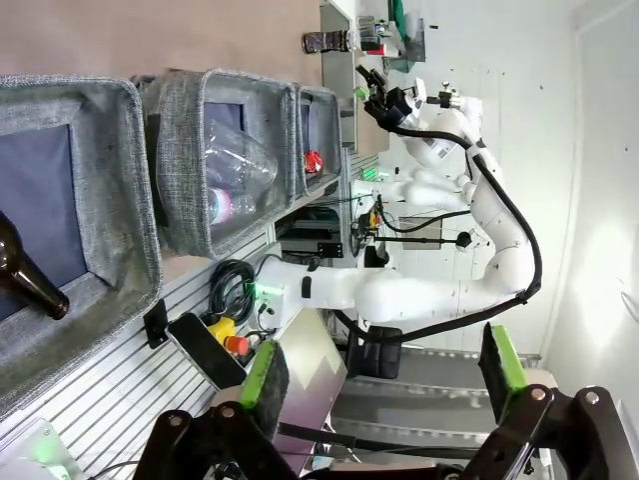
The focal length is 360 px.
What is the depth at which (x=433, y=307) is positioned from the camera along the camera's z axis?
2.642 feet

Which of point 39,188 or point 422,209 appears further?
point 422,209

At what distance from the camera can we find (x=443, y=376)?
11.272 feet

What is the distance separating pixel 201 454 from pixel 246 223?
1.473 feet

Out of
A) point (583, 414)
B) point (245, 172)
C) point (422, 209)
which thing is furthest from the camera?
point (422, 209)

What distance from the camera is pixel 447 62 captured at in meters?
2.79

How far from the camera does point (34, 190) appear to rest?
0.26 meters

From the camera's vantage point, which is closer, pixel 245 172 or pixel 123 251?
pixel 123 251

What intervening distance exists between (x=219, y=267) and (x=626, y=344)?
2617mm

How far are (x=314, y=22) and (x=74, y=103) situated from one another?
0.81 m

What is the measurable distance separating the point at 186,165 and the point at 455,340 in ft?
13.11

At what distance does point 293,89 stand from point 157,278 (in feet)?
1.30

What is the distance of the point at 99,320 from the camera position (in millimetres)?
303

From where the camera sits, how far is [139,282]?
1.144 ft

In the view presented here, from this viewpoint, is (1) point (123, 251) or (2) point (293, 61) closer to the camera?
(1) point (123, 251)

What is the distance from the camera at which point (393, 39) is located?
189.5 centimetres

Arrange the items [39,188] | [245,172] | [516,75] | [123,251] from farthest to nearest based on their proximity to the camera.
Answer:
1. [516,75]
2. [245,172]
3. [123,251]
4. [39,188]

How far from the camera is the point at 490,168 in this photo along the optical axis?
734 millimetres

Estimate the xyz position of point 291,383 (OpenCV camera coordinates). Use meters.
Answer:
(-0.084, 0.402, 1.004)

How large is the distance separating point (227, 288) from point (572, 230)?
10.805 feet

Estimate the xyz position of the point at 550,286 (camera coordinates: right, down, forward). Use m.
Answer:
(2.322, 0.412, 3.116)

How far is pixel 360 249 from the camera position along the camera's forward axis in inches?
83.34

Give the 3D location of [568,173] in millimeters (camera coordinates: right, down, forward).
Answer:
(2266, -655, 2708)
